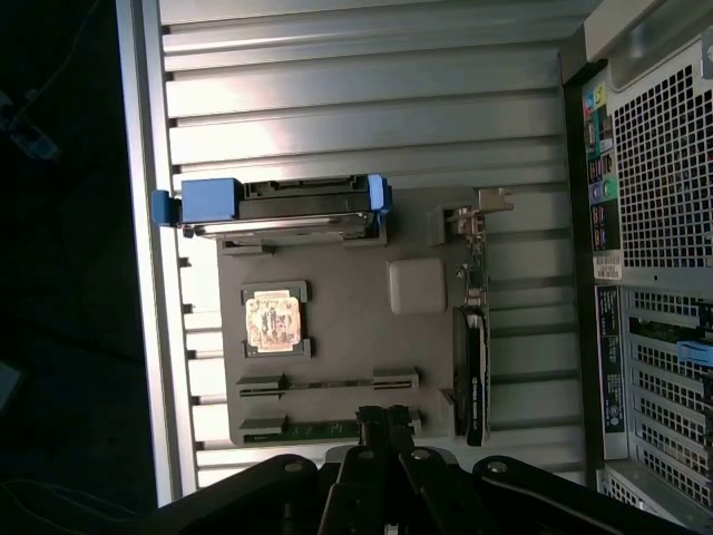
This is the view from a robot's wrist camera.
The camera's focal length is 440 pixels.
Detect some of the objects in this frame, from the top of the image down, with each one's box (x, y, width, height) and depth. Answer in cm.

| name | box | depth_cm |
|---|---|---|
| grey foam tray | [218, 187, 258, 259] | 36.3 |
| computer processor | [241, 281, 70, 77] | 35.0 |

